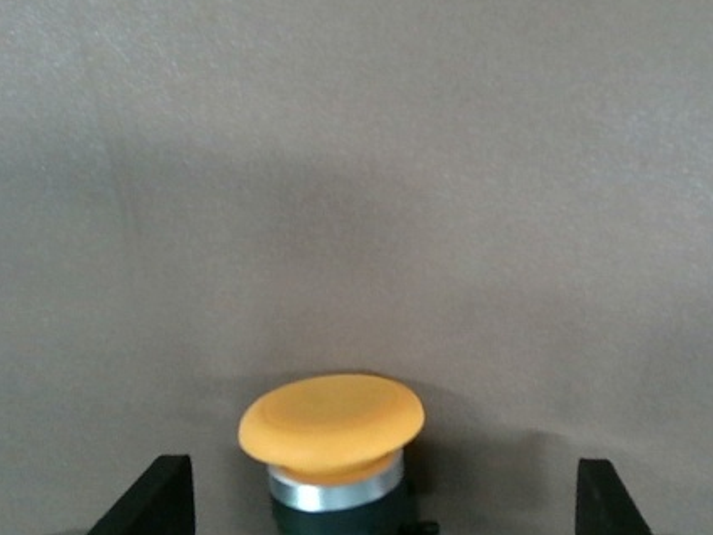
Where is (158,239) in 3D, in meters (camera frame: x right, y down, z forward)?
(-0.046, -0.007, 0.157)

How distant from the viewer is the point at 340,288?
0.153 m

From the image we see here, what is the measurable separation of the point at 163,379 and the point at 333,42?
88 mm

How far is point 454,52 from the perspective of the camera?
14.3 centimetres

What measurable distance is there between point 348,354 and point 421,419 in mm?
25

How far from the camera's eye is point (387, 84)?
0.479 feet

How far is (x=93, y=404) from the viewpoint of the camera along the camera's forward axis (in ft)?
0.538

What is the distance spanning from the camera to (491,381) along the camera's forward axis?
5.95 inches

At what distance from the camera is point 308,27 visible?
147 millimetres

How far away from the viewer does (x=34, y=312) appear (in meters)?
0.163

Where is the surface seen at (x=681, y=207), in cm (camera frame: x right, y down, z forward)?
(7.4, -1.4, 14.1)

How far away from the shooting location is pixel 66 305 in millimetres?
162

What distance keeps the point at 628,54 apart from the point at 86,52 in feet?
0.402

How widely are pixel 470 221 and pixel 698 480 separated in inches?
3.25

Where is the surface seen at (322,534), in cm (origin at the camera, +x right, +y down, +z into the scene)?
(-0.7, 5.4, 13.4)

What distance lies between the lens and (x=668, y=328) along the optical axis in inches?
5.68

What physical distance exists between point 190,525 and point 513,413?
8.0 cm

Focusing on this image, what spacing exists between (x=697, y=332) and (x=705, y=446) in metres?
0.028

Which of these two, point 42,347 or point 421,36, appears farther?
point 42,347
